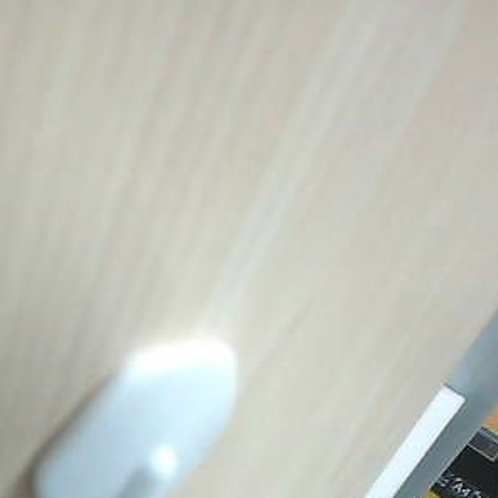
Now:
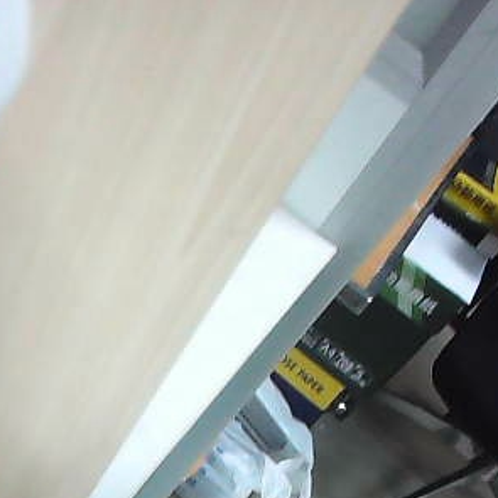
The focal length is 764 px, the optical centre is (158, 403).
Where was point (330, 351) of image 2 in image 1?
[464, 490]
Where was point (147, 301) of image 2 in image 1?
out of view
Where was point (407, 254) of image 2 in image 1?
out of view
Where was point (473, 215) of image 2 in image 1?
out of view
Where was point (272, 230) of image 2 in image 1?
hidden
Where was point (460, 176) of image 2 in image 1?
out of view
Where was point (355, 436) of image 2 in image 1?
out of view
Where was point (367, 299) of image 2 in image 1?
out of view
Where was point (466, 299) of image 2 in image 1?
out of view
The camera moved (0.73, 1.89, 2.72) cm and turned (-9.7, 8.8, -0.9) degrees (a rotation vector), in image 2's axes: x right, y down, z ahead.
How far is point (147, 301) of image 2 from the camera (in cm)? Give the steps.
Same point in image 1: out of view, so can't triangulate
Depth ≈ 15.4 cm
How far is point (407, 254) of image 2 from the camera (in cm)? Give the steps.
Same point in image 1: out of view, so can't triangulate
Depth ≈ 127.1 cm
